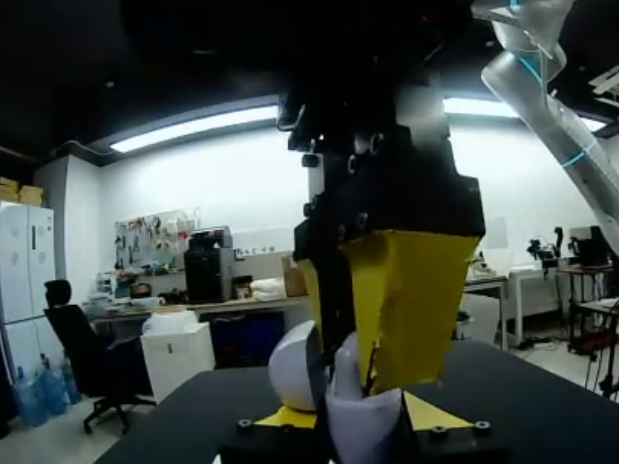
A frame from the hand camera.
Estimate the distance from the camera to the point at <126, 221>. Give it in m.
3.38 m
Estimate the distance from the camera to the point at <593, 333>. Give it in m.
2.00 m
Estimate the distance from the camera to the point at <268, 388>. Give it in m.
0.56 m
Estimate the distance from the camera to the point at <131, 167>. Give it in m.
3.52 m
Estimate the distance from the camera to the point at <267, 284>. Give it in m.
2.60 m
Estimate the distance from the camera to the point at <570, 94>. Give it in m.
2.72 m
